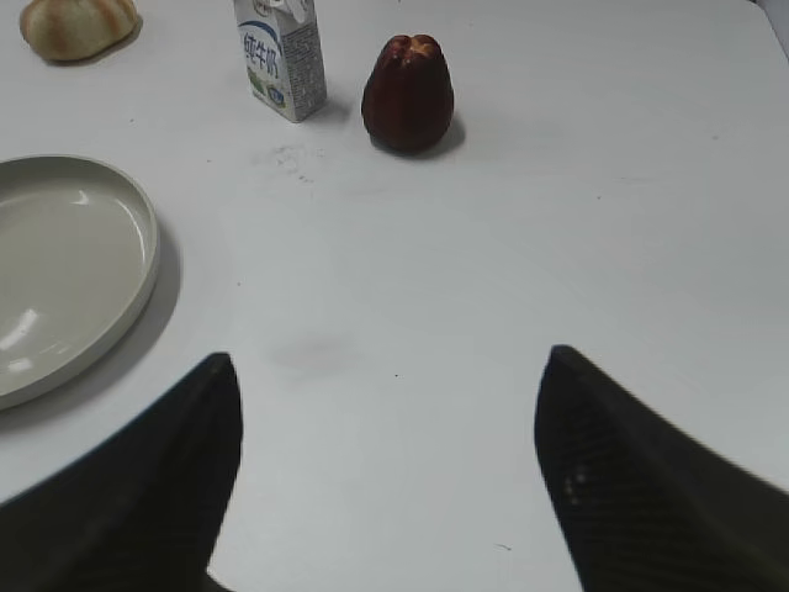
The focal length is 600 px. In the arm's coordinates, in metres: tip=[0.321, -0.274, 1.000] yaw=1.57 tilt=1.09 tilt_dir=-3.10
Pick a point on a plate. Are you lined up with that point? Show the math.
Plate: pixel (63, 273)
Where the gripper would land if lowered vertically: below the image
Offset right in the image ~ -0.240 m
Offset up in the image ~ 0.212 m
Image right, in the arm's axes = (cos(yaw), sin(yaw)) = (cos(1.57), sin(1.57)) = (0.001, 1.000)
Image up, in the arm's axes = (-sin(yaw), cos(yaw)) = (-1.000, 0.001)
Move = offset right * image right + offset up * image up = -0.240 * (0.001, 1.000) + 0.212 * (-1.000, 0.001) = (-0.212, -0.240) m
New position = tip + move = (0.321, -0.274) + (-0.212, -0.240) = (0.109, -0.514) m
Length of the move = sqrt((-0.212)**2 + (-0.240)**2) = 0.320 m
Lined up (within 0.02 m)? 0.320 >= 0.02, so no
